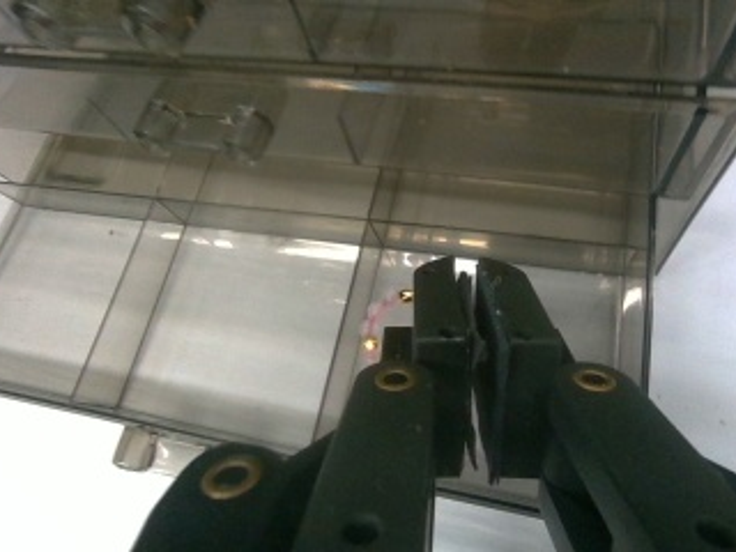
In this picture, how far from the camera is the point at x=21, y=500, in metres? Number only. 0.158
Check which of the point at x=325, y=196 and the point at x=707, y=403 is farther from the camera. point at x=325, y=196
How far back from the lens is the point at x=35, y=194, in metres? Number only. 0.204
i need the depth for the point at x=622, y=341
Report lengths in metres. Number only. 0.130
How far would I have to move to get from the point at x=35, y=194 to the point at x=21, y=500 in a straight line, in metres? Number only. 0.111
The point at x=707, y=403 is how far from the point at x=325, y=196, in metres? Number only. 0.129
